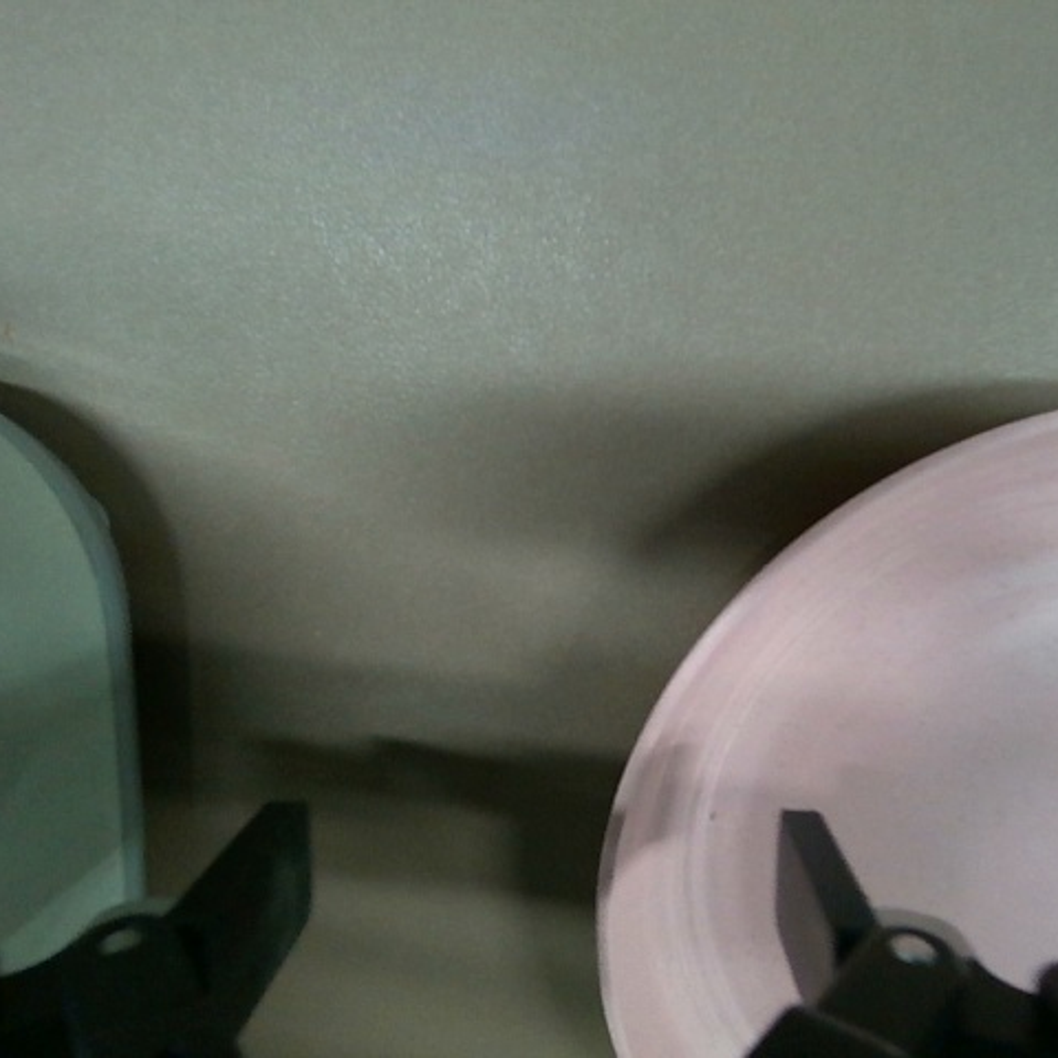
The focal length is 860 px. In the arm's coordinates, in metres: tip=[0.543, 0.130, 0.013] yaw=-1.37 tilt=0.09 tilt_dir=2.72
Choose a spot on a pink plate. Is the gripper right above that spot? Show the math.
Pink plate: pixel (1032, 750)
Spot straight below the gripper: (553, 816)
Gap right in the picture ~ 0.099 m
Gap up in the picture ~ 0.015 m
Picture right, in the arm's axes = (cos(yaw), sin(yaw)) = (cos(-1.37), sin(-1.37)) = (0.199, -0.980)
Picture up, in the arm's axes = (-sin(yaw), cos(yaw)) = (0.980, 0.199)
Move = gap right * picture right + gap up * picture up = 0.099 * (0.199, -0.980) + 0.015 * (0.980, 0.199) = (0.034, -0.094) m
Target = tip + move = (0.543, 0.130) + (0.034, -0.094) = (0.577, 0.036) m
Length of the move = sqrt(0.034**2 + (-0.094)**2) = 0.100 m
Lined up (within 0.02 m)? 0.100 >= 0.02, so no
